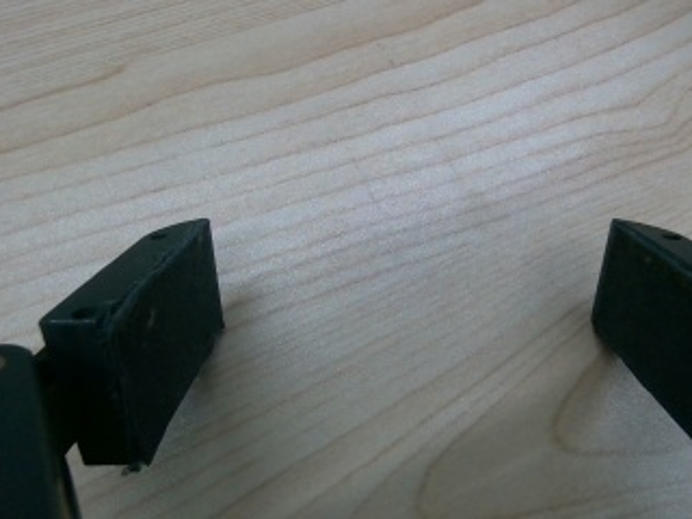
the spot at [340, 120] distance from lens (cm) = 12.4
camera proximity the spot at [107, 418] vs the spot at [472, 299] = spot at [107, 418]
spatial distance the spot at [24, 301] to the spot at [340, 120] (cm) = 8.5
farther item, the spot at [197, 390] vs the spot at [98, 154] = spot at [98, 154]
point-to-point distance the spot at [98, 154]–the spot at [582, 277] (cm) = 12.2
